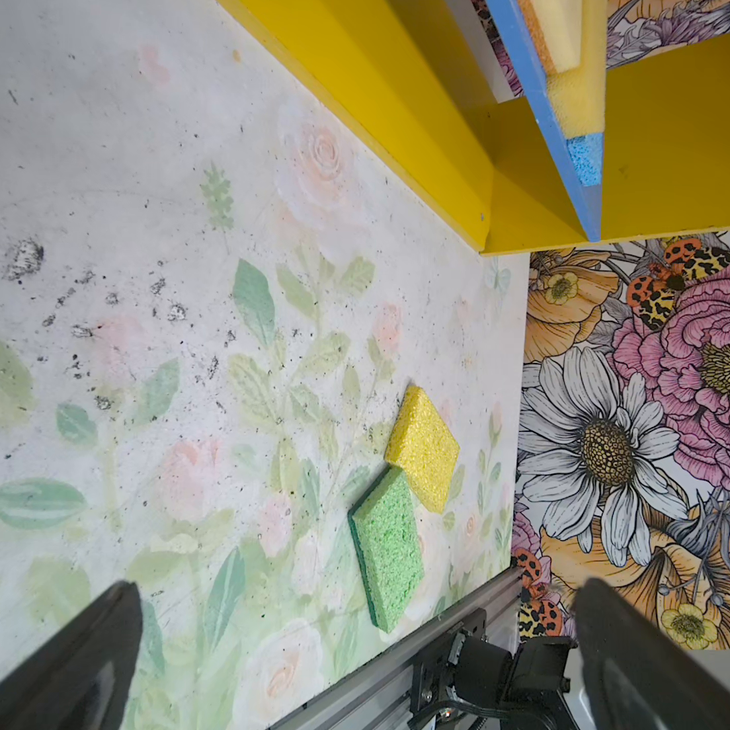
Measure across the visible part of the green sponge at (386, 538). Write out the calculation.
Real size ≈ 12.0 cm
Edges: (377, 484), (399, 617)
Size in the image = √((399 − 377)² + (617 − 484)²) = 135 px
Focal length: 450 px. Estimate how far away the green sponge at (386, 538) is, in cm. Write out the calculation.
Depth = focal length × real size / size in the image = 450 × 12.0 / 135 = 40.0 cm
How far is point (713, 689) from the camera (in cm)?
6.5
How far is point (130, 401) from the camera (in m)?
0.218
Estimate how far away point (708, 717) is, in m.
0.062
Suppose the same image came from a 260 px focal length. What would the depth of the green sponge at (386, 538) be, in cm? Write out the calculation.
Depth = focal length × real size / size in the image = 260 × 12.0 / 135 = 23.1 cm
